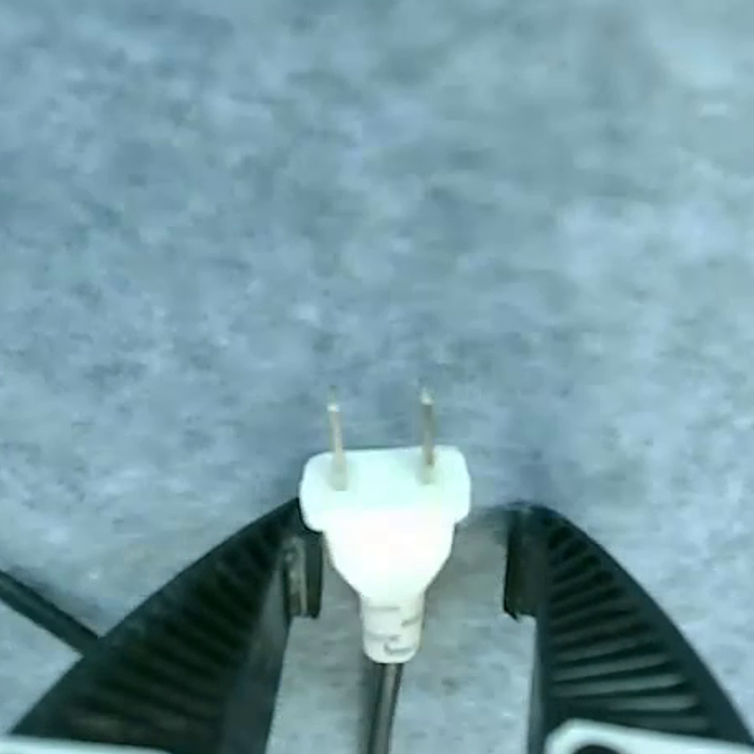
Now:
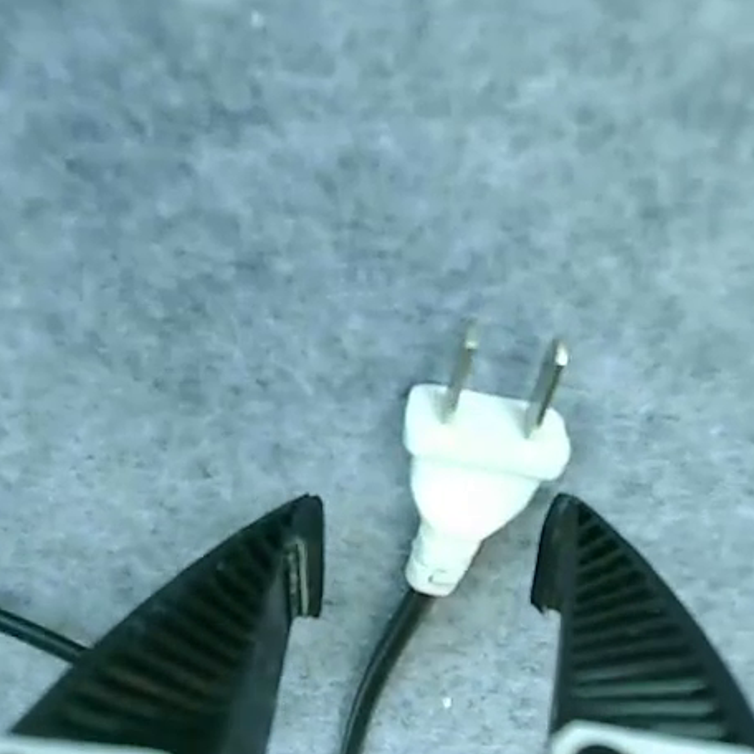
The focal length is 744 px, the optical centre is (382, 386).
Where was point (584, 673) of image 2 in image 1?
on the gripper
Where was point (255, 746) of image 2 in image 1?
on the gripper
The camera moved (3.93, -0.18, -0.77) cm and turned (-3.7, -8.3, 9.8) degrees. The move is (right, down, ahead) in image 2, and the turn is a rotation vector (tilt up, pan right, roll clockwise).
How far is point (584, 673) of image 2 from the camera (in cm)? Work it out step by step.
Match in image 1: it moves with the camera, so can't triangulate
Depth: about 8.7 cm
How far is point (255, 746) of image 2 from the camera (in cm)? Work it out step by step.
Match in image 1: it moves with the camera, so can't triangulate
Depth: about 9.1 cm
